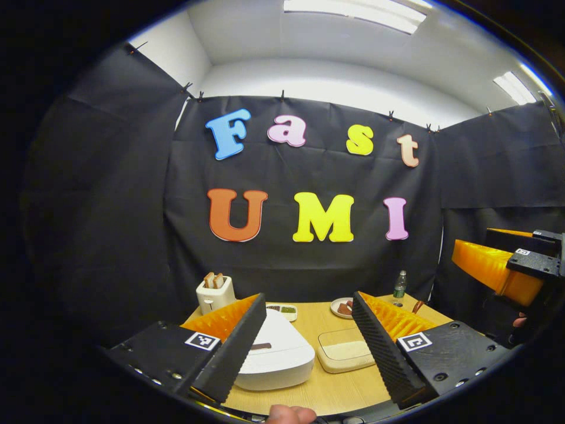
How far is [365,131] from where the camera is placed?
981mm

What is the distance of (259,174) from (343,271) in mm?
756

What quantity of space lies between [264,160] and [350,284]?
3.039ft

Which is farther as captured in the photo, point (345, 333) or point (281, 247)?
point (281, 247)

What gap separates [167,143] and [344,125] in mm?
1036

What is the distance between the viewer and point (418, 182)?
35.62 inches

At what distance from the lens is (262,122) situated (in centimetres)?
97.7

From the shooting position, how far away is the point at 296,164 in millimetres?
987

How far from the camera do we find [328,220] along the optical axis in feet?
3.191

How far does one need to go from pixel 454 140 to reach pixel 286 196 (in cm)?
120.3

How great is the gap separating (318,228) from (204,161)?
2.478 feet

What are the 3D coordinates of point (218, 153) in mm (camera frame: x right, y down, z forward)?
(-369, -363, 956)

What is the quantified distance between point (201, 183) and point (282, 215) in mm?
483

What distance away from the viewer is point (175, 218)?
893 millimetres

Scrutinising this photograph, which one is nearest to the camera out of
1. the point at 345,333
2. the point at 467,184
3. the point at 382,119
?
the point at 345,333

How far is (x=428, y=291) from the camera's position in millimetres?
934

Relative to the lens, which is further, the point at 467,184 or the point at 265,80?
the point at 265,80

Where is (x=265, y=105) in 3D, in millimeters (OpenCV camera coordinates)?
(-139, -732, 979)

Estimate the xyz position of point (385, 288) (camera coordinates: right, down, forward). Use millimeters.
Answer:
(624, 557, 957)

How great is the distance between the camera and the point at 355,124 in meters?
0.985

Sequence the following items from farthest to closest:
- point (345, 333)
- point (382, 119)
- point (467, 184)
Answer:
point (382, 119), point (467, 184), point (345, 333)

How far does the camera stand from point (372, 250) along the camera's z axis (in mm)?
957
